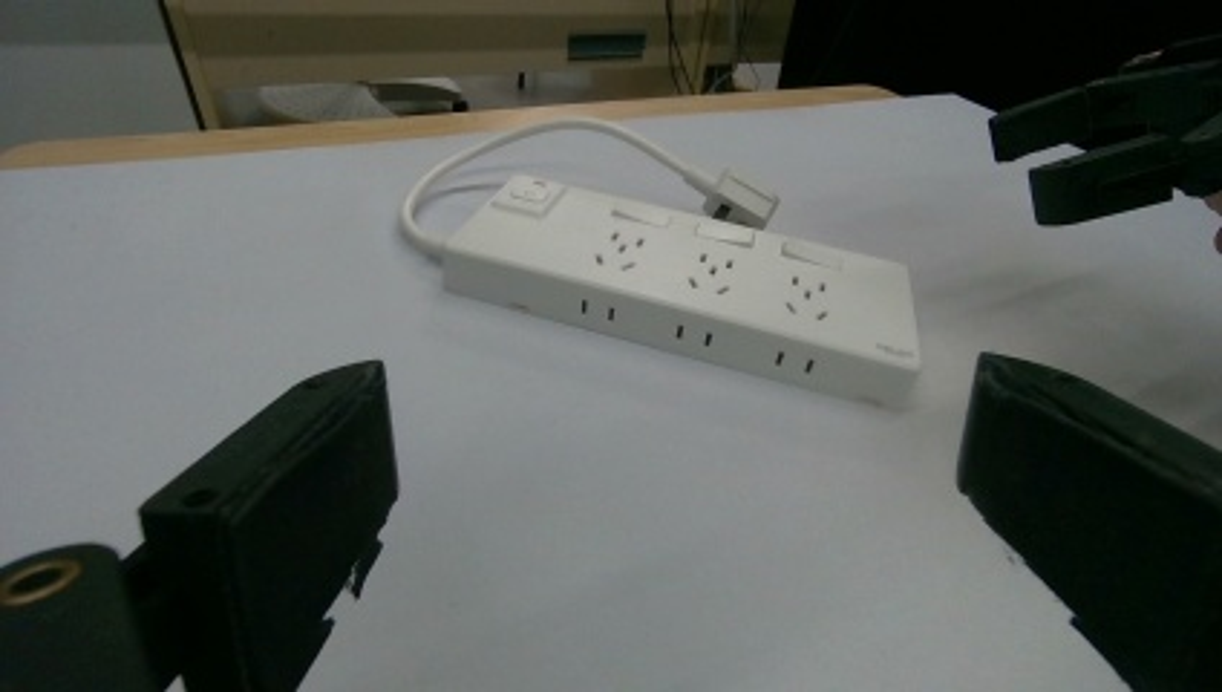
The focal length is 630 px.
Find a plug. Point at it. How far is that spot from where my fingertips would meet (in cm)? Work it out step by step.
Where the fingertips would meet: at (664, 387), depth ≈ 11.4 cm
Plug: at (739, 203), depth ≈ 34.0 cm
Ahead = object depth − fingertip depth = 34.0 − 11.4 = 22.6 cm
Right of the fingertips ≈ 6.0 cm
Down from the fingertips ≈ -8.5 cm
Straight-line distance = √(ahead² + right² + down²) = √(22.6² + 6.0² + (-8.5)²) = 24.9 cm
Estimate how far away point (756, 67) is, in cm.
162.6
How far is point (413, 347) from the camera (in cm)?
26.7
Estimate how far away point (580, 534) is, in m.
0.206
